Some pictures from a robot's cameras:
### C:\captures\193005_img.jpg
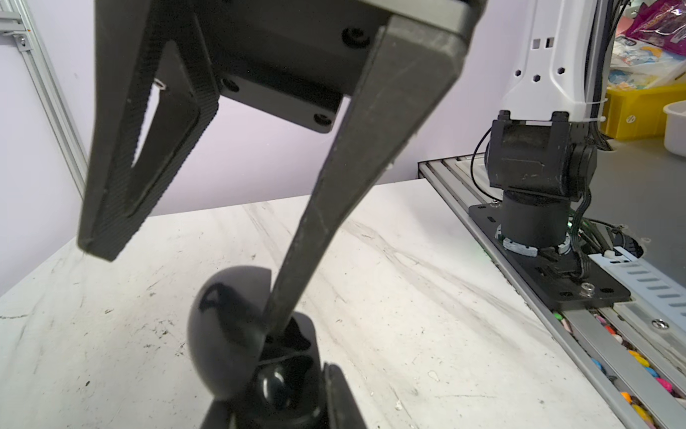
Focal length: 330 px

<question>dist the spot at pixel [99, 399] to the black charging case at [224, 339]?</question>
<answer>The vector from the spot at pixel [99, 399] to the black charging case at [224, 339] has a length of 13.0 inches.</answer>
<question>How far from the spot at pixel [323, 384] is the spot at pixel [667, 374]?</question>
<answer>The actual distance between the spot at pixel [667, 374] and the spot at pixel [323, 384] is close to 13.3 inches.</answer>
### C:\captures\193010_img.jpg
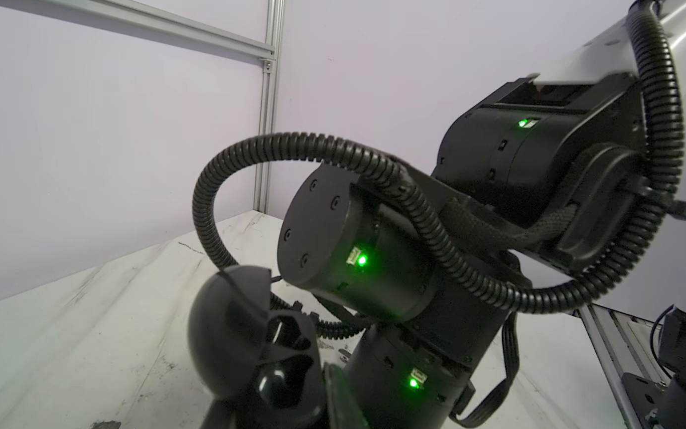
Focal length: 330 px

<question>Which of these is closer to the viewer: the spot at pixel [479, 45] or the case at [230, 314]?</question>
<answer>Comparing the spot at pixel [479, 45] and the case at [230, 314], the smaller distance from the camera belongs to the case at [230, 314].</answer>
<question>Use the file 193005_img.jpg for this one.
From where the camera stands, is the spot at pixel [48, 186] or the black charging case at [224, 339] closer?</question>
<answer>Looking at the spot at pixel [48, 186] and the black charging case at [224, 339], what sits nearer the lens is the black charging case at [224, 339].</answer>
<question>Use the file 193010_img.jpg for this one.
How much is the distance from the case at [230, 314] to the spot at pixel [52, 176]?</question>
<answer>The distance of the case at [230, 314] from the spot at pixel [52, 176] is about 21.3 inches.</answer>
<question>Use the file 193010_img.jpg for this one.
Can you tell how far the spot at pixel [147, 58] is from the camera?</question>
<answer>The spot at pixel [147, 58] lies at roughly 20.6 inches from the camera.</answer>
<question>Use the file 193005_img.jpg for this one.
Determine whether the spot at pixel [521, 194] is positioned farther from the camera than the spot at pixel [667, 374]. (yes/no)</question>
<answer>Yes</answer>
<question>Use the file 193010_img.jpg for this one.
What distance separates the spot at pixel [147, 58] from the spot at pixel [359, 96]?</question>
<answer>The spot at pixel [147, 58] and the spot at pixel [359, 96] are 18.0 inches apart.</answer>
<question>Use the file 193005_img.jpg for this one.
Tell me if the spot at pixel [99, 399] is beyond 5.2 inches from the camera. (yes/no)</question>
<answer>Yes</answer>
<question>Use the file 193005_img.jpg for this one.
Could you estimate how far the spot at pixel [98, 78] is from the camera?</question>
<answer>The distance between the lens and the spot at pixel [98, 78] is 3.0 inches.</answer>
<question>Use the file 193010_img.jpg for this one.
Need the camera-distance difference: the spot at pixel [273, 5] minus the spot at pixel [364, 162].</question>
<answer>Along the depth axis, the spot at pixel [273, 5] lies beyond the spot at pixel [364, 162] by 25.7 inches.</answer>
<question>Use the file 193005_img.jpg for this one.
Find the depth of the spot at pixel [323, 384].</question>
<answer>The z-distance from the camera to the spot at pixel [323, 384] is 3.4 inches.</answer>
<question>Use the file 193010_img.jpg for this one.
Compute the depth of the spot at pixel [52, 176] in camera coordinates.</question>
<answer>From where the picture was taken, the spot at pixel [52, 176] is about 17.0 inches away.</answer>
